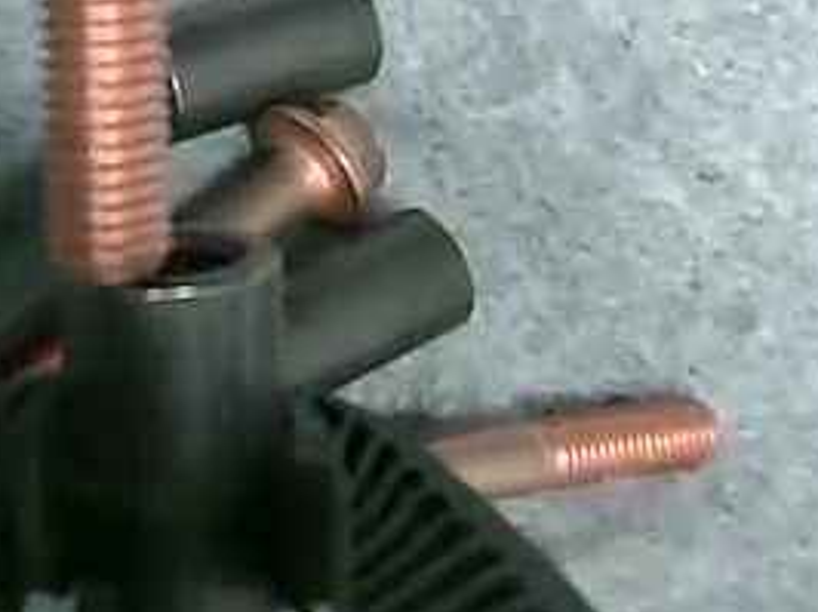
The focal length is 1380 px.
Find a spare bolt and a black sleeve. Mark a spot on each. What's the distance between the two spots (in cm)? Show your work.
Spare bolt: at (576, 450), depth ≈ 17.6 cm
Black sleeve: at (167, 419), depth ≈ 11.3 cm
Difference across the image ≈ 5.1 cm
Depth difference = 17.6 - 11.3 = 6.3 cm
Straight-line distance = sqrt(difference across the image^2 + depth difference^2) = sqrt(5.1^2 + 6.3^2) = 8.1 cm
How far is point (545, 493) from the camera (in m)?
0.18
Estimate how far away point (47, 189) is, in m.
0.12
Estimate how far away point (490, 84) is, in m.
0.21
